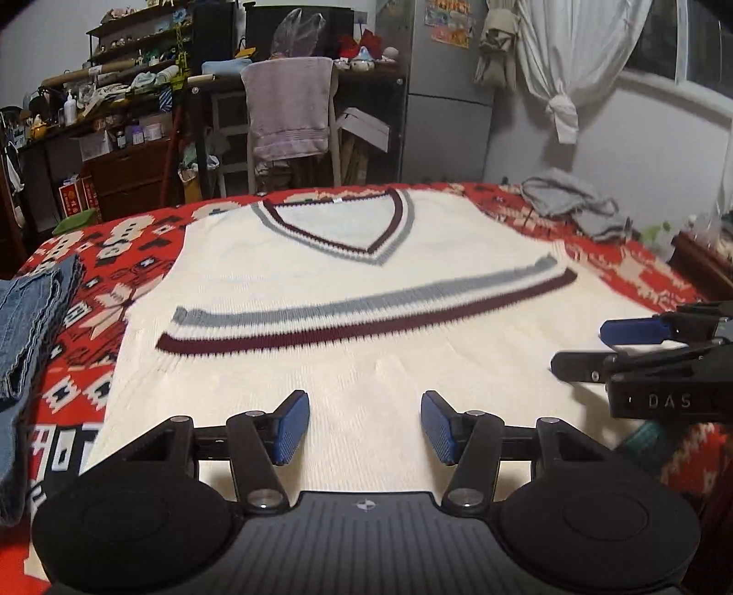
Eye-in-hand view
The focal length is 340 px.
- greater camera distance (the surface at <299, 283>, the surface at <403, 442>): the surface at <299, 283>
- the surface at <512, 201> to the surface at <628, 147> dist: 996 mm
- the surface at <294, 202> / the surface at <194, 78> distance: 1215 mm
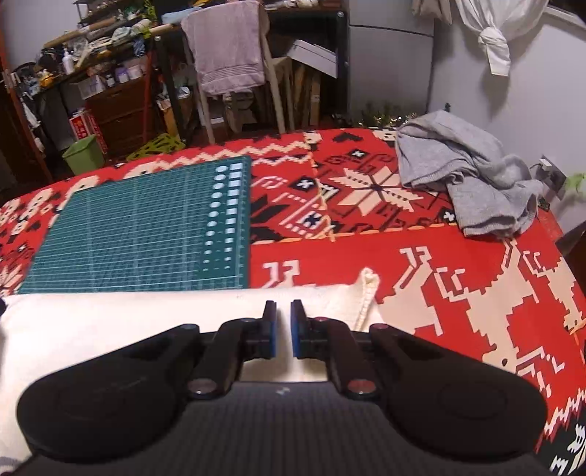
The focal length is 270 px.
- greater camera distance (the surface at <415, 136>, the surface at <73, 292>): the surface at <415, 136>
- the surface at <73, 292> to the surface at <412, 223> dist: 340 mm
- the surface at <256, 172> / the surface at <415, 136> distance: 208 mm
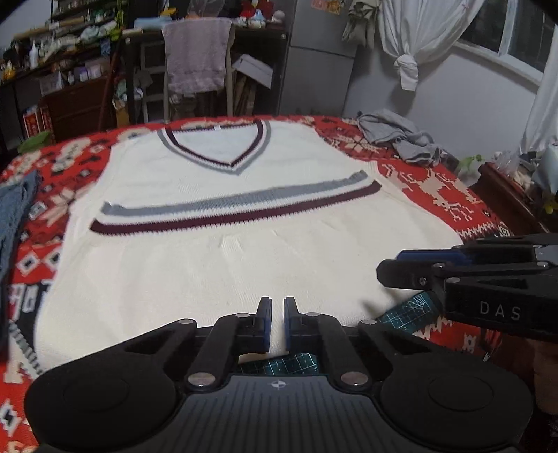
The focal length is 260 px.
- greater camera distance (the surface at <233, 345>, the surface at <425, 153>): the surface at <425, 153>
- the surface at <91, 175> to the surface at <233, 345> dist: 371 mm
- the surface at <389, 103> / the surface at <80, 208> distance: 1699 mm
